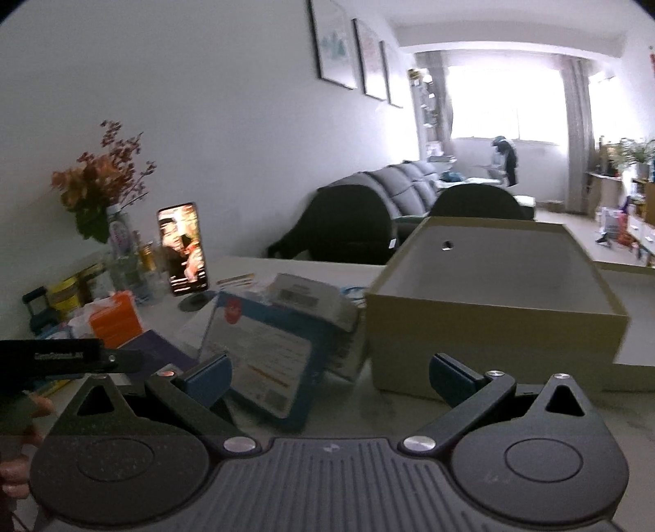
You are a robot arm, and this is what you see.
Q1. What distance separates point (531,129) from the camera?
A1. about 132.4 inches

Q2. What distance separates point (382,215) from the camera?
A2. about 47.1 inches

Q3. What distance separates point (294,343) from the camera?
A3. about 11.3 inches

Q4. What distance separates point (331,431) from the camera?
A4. about 10.4 inches

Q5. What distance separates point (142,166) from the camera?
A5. about 27.8 inches

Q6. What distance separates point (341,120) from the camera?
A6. about 67.2 inches

